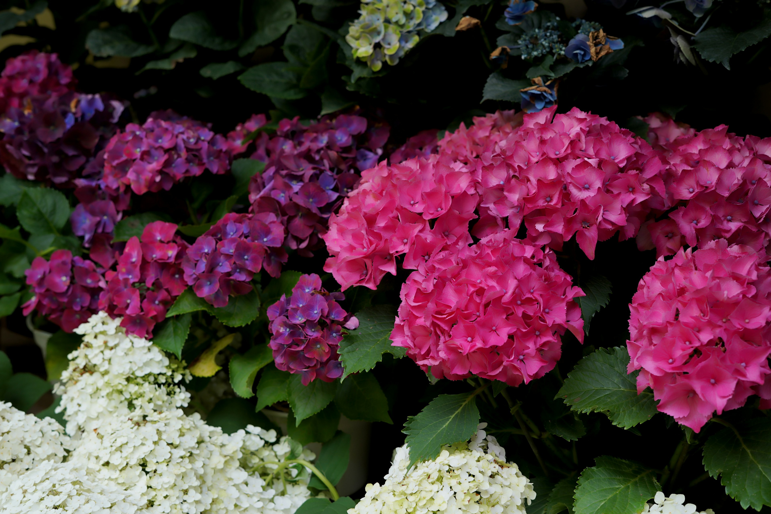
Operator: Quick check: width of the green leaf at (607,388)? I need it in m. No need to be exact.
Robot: 0.08 m
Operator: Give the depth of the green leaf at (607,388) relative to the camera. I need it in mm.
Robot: About 682 mm.
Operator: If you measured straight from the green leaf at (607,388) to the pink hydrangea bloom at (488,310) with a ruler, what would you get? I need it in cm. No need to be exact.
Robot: It's about 12 cm.
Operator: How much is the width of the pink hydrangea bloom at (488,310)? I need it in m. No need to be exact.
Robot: Something like 0.15 m.
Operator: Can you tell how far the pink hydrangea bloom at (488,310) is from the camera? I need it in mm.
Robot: The depth is 662 mm.
